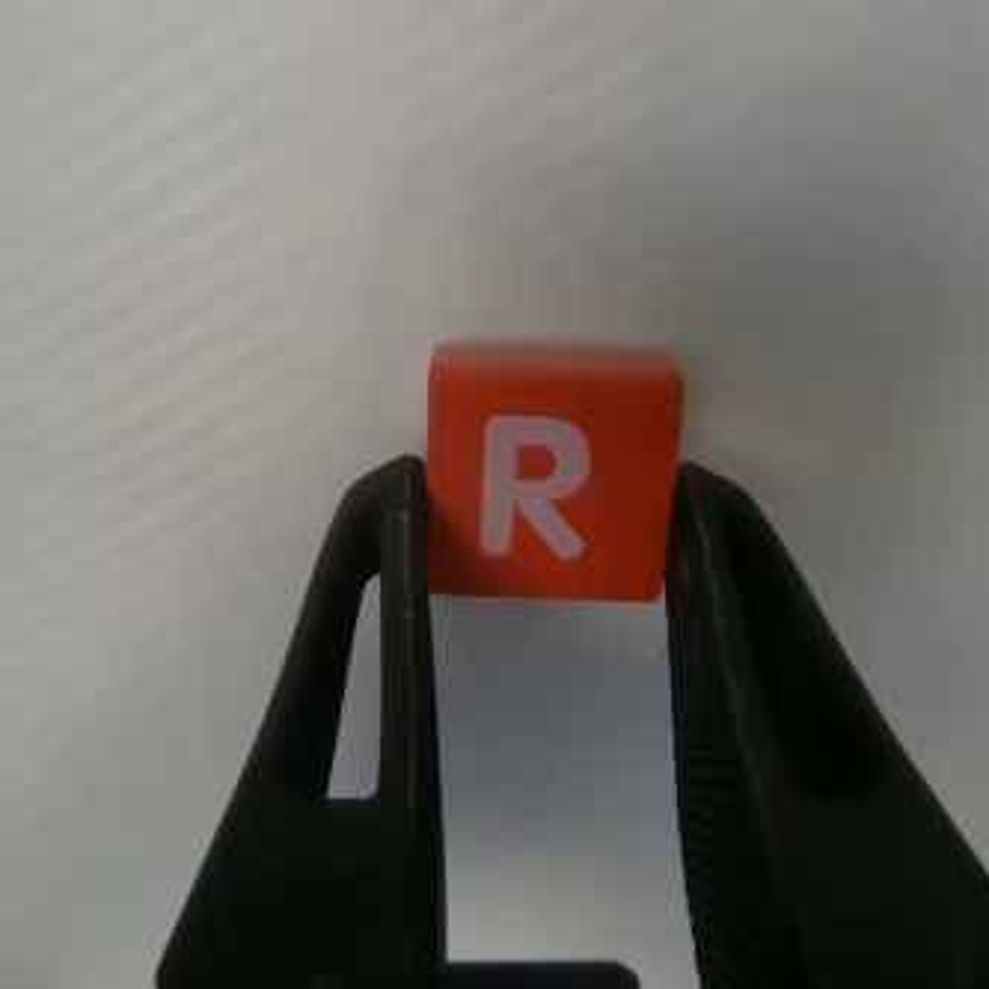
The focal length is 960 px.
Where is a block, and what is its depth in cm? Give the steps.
Location: (556, 417)
Edge pixels: (429, 467), (672, 475)
Span in the image = √((672 - 429)² + (475 - 467)²) = 243 px
True span ≈ 2.9 cm
Depth = focal length · true span / span in the image = 960 · 2.9 / 243 = 11.5 cm
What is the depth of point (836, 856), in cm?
7.2
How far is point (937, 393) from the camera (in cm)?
13.0
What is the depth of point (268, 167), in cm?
12.1
